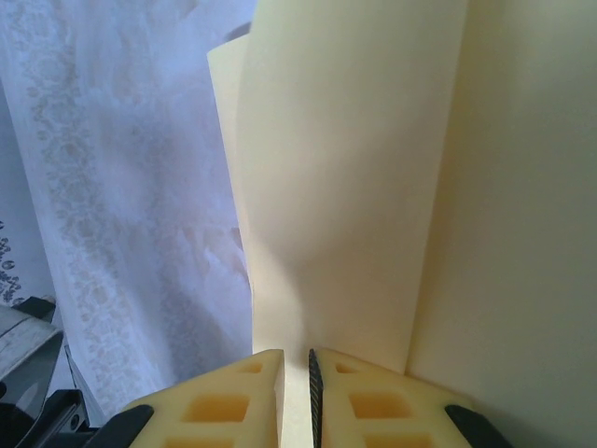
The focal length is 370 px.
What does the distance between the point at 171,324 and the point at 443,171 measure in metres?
0.158

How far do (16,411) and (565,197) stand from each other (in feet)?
0.492

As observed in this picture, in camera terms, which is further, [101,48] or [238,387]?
[101,48]

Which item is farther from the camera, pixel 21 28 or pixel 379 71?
pixel 21 28

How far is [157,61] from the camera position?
5.06 inches

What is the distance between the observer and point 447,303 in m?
0.066

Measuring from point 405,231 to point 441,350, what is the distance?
2.3 centimetres

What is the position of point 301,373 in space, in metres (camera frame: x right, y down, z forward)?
(0.001, 0.042, 0.105)

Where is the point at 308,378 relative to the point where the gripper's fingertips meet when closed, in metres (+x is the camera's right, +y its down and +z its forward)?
(0.002, 0.007, 0.011)

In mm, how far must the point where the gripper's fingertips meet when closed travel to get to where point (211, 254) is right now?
56

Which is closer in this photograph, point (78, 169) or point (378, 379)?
point (378, 379)

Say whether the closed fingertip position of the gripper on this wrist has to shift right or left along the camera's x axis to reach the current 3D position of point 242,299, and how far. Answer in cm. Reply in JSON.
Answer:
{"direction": "left", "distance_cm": 1.9}

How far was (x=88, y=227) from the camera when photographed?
0.268 meters

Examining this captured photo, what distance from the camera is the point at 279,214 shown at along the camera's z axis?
0.315 ft

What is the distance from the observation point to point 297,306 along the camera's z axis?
9.9cm

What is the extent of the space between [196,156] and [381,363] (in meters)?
0.086

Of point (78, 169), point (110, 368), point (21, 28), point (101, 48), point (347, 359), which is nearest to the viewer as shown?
point (347, 359)

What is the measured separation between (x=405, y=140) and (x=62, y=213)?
1.188 ft

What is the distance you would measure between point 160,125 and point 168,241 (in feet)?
0.161

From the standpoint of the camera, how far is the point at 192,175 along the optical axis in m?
0.128

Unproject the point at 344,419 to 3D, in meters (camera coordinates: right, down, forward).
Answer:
(0.007, 0.031, 0.059)

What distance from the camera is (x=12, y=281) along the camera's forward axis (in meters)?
0.525

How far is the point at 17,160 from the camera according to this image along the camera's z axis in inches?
19.87

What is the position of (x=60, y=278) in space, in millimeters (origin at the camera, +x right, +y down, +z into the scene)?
(-295, 62, 450)

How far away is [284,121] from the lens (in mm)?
86

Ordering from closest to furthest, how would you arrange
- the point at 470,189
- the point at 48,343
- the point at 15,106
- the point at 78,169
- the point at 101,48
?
the point at 470,189 → the point at 48,343 → the point at 101,48 → the point at 78,169 → the point at 15,106

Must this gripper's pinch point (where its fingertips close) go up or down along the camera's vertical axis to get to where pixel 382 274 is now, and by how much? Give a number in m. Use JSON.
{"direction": "up", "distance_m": 0.026}
